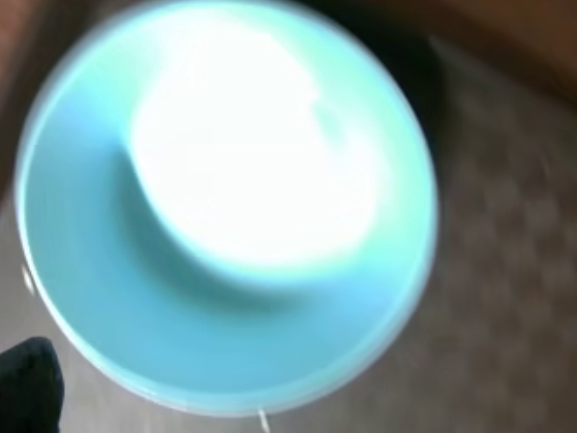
Side to side, the width of the light-blue bowl is about 12.0 cm.
